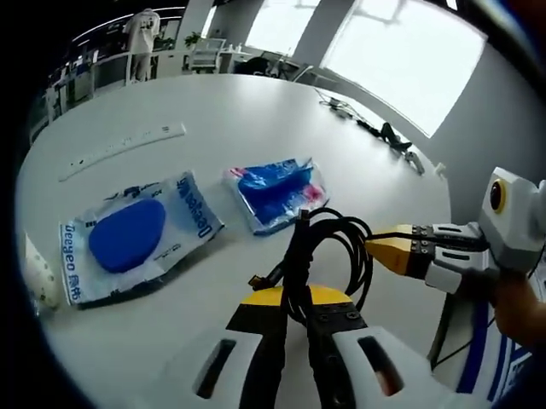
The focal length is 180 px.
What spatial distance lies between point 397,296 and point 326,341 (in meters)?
0.230

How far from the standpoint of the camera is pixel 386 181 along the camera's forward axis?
17.08 inches

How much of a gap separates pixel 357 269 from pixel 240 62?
106.54 inches

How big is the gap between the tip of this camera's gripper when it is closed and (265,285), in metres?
0.021

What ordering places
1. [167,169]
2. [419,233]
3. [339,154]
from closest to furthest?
[419,233]
[167,169]
[339,154]

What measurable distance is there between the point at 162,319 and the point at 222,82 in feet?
2.527

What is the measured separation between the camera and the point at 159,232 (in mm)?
149

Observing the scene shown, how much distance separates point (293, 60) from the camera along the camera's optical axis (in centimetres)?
211.8

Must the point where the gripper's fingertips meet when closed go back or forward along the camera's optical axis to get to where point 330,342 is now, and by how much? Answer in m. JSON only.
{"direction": "back", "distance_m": 0.069}

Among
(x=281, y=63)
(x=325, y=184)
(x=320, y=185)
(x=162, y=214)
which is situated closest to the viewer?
(x=162, y=214)

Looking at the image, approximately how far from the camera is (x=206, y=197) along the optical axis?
212 millimetres

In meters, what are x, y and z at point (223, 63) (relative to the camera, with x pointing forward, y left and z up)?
(2.044, 1.092, 2.376)

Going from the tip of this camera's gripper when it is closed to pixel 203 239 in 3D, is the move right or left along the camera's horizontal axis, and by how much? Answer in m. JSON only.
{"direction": "left", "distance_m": 0.080}

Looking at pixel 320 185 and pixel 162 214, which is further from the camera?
pixel 320 185

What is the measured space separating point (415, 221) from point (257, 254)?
38.6 centimetres

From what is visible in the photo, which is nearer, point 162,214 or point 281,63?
point 162,214

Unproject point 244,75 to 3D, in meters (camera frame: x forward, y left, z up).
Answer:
(0.726, 0.241, 0.703)

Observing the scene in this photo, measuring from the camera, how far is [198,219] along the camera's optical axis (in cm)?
16.7

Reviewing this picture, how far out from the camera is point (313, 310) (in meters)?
0.077

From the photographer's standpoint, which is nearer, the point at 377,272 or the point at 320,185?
the point at 377,272

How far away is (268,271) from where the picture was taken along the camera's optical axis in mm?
183

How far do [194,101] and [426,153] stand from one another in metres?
2.081

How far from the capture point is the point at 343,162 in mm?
400

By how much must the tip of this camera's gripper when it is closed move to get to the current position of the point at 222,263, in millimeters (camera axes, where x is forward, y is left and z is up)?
(46, 67, -4)

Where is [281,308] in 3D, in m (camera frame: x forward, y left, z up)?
(0.081, 0.005, -0.049)

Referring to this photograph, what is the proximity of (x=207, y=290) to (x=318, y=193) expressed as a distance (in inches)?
8.14

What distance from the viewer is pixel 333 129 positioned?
0.533m
